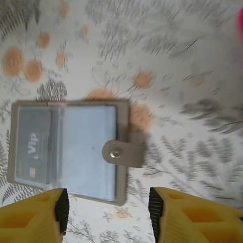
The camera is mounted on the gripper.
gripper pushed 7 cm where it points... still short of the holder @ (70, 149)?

Yes

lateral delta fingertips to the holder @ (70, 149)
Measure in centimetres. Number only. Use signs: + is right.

-4.0

